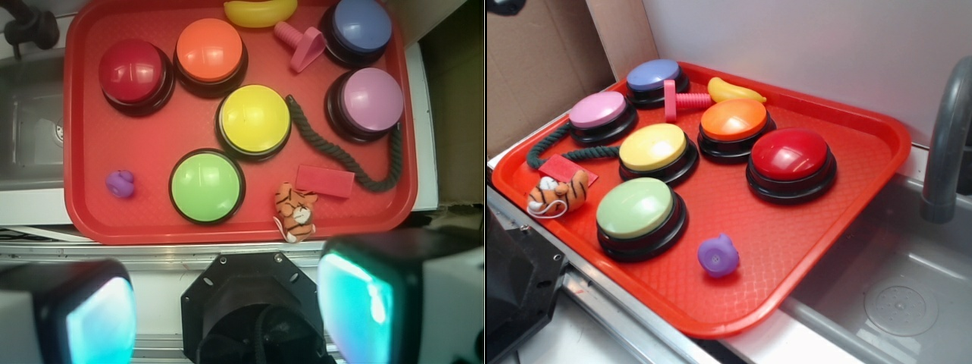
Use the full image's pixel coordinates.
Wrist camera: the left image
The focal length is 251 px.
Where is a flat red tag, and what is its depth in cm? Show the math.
Location: (324, 181)
Opposite edges: (296, 175), (353, 186)
Apparent size = sqrt((353 - 296)**2 + (186 - 175)**2) = 58 px
Physical size ~ 6.2 cm
Distance from the camera = focal length * physical size / apparent size = 251 * 6.2 / 58 = 26.8 cm
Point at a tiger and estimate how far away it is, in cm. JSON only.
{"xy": [295, 212], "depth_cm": 25.7}
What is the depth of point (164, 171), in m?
0.293
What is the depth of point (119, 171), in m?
0.272
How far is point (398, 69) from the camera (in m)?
0.285
